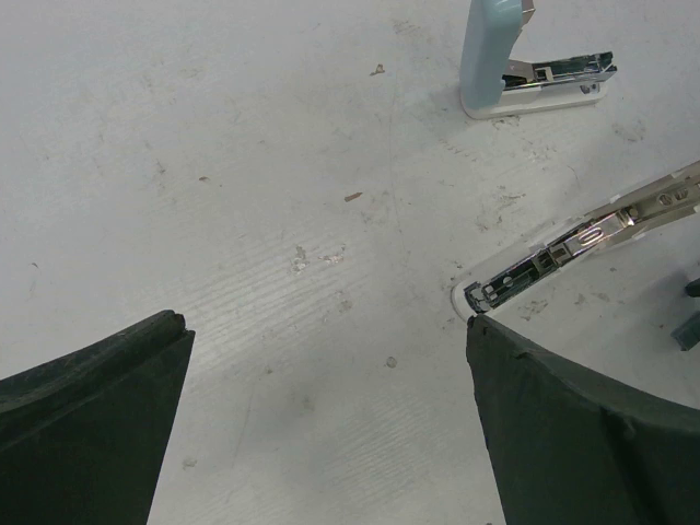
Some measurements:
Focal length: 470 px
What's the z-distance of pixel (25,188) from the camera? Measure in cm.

Approx. 29.2cm.

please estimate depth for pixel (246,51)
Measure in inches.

Approx. 12.6in.

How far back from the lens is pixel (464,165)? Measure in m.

Approx. 0.326m.

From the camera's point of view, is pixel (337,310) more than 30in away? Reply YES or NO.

NO.

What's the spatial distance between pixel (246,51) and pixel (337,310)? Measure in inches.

Approx. 7.3in.

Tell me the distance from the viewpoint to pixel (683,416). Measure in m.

Approx. 0.073m.

